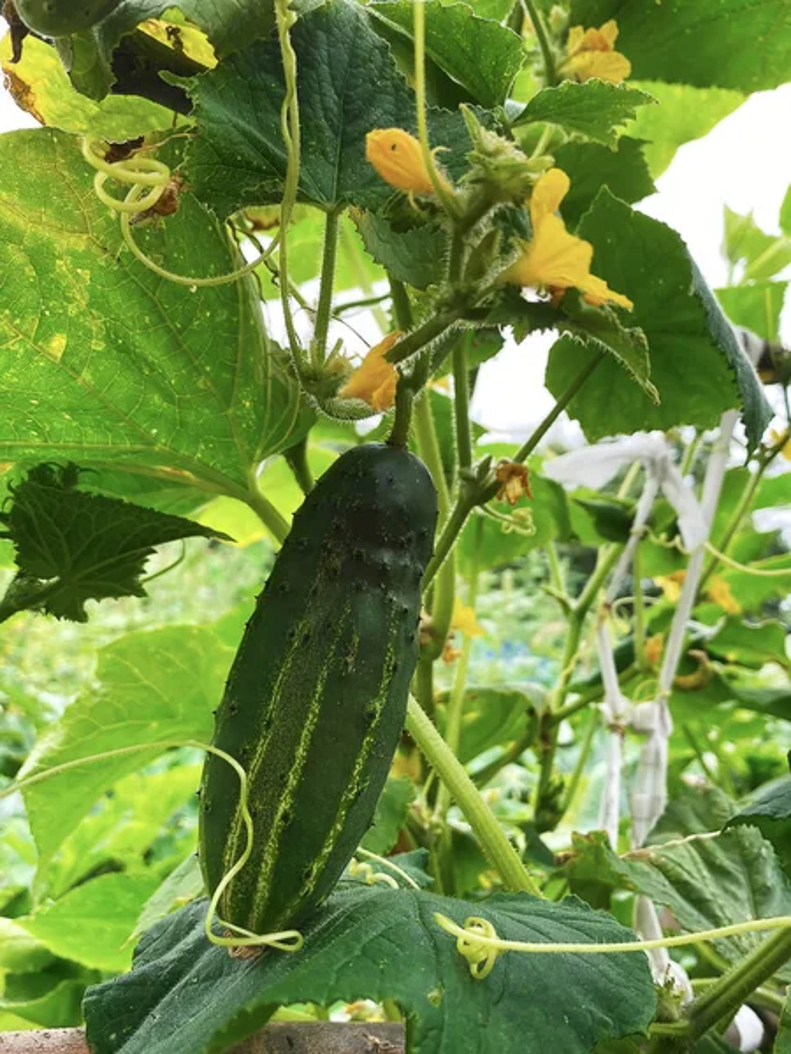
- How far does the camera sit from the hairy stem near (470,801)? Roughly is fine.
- Around 52 cm
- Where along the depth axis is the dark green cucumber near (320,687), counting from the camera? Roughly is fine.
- Around 44 cm
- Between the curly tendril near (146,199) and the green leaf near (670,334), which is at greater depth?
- The green leaf
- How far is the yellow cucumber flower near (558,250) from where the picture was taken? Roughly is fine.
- Around 42 cm
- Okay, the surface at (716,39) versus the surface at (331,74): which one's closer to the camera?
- The surface at (331,74)
